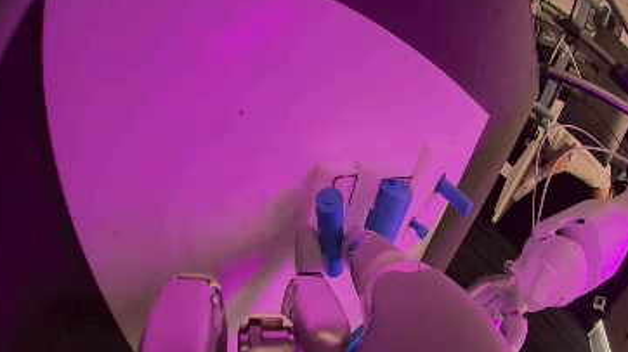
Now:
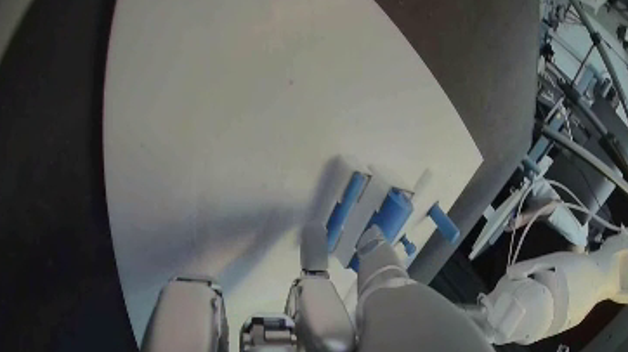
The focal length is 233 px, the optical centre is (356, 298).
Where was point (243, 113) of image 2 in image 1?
[200, 156]
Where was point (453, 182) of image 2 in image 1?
[459, 151]
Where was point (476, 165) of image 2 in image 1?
[482, 125]
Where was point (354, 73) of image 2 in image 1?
[312, 71]
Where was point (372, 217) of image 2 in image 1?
[368, 215]
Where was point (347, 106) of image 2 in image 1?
[314, 108]
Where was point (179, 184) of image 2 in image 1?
[156, 243]
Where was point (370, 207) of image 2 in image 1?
[363, 206]
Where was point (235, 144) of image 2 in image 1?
[200, 188]
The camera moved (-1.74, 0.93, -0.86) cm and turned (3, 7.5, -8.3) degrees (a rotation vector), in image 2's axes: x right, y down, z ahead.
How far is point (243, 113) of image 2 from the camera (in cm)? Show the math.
Same point in image 1: (200, 156)
Lens distortion: too large to triangulate
Estimated depth ≈ 7.3 cm
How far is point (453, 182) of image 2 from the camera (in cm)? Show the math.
Same point in image 1: (459, 151)
Lens distortion: too large to triangulate
Estimated depth ≈ 26.9 cm
